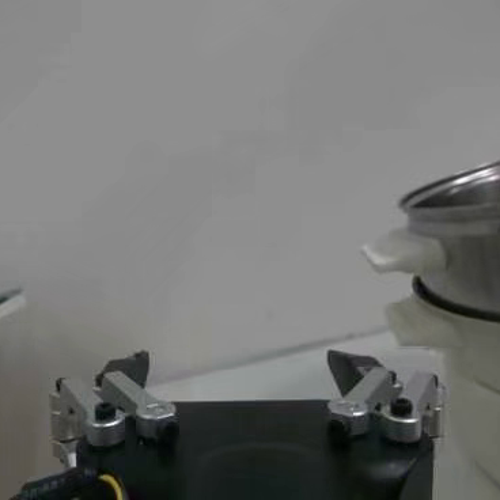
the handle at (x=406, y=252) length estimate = 6 centimeters.
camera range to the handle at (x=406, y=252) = 31 centimeters.
